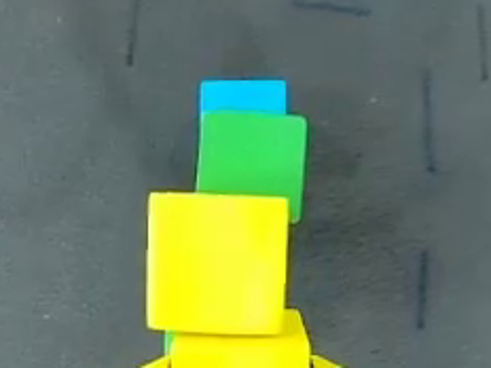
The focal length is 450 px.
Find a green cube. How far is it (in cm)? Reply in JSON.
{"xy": [250, 151], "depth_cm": 12.3}
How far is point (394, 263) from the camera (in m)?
0.185
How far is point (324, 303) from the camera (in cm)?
18.4
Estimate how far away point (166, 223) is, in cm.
9.3
